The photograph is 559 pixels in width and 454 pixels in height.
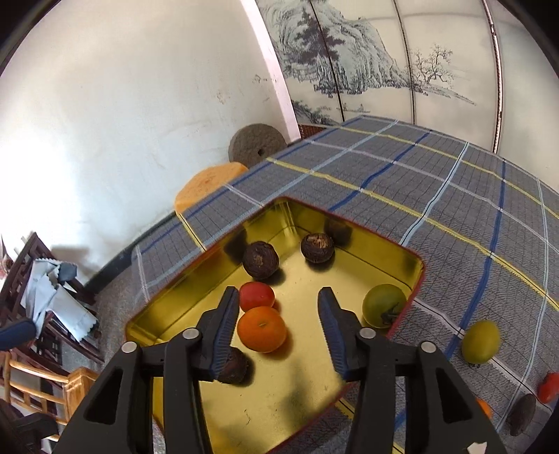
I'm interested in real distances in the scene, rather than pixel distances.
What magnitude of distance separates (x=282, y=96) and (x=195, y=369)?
1.79 metres

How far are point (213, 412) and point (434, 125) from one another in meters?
1.13

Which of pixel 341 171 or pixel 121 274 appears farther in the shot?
pixel 121 274

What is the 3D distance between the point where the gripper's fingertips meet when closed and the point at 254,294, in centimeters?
6.3

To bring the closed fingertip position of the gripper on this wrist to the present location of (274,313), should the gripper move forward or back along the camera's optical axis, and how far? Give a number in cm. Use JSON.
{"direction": "forward", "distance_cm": 4.2}

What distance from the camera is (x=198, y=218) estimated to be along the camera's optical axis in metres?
0.36

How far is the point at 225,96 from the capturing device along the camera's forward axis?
49.21 inches

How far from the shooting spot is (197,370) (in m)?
0.06

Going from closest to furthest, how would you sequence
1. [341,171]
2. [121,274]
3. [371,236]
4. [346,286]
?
1. [371,236]
2. [346,286]
3. [341,171]
4. [121,274]

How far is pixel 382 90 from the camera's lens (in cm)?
82.7

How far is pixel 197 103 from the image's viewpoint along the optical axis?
46.13 inches

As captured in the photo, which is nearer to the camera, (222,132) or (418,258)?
(418,258)

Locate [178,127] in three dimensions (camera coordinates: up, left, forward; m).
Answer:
(0.733, 0.672, 1.191)

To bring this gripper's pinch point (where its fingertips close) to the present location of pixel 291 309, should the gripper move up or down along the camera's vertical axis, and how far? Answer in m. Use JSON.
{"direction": "down", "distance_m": 0.032}

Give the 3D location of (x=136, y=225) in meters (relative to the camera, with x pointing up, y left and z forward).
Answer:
(0.092, 1.054, 1.340)

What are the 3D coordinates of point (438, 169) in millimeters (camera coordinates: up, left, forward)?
(115, -271, 276)

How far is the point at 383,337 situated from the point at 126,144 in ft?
5.08

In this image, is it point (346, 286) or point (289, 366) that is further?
point (346, 286)

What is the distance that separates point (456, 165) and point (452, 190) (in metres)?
0.09

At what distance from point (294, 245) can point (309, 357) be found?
131 millimetres

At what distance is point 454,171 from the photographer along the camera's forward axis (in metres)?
0.26

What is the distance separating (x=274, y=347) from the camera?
6.30 inches

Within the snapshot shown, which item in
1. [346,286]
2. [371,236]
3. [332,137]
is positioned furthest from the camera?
[332,137]

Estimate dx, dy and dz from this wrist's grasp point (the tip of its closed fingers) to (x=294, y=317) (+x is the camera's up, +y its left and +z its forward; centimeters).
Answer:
(-3.8, -1.4, 6.1)

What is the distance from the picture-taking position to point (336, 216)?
194 mm

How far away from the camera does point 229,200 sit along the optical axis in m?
0.37

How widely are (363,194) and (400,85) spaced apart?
934mm
